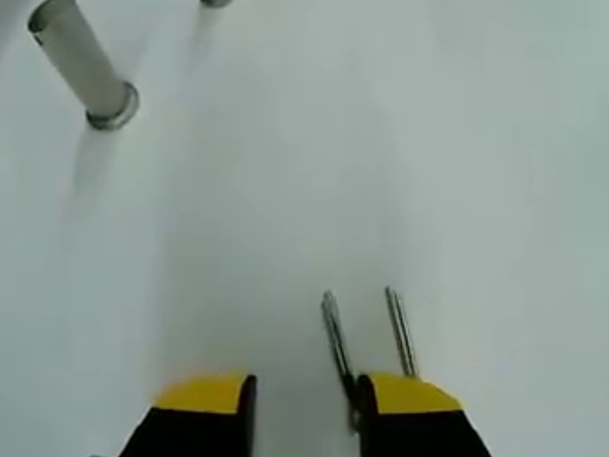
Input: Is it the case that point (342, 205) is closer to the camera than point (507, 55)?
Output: Yes
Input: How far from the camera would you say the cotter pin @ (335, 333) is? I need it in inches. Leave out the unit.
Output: 5.1
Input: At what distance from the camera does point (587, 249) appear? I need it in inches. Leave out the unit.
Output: 5.5
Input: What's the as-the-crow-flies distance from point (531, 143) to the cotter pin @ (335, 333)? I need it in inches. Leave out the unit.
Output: 4.8
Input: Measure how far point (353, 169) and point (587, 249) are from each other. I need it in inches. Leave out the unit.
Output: 4.4
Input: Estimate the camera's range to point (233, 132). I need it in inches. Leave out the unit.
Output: 6.0
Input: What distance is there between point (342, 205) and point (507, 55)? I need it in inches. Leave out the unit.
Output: 4.9
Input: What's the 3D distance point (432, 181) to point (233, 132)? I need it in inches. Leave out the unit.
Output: 3.2
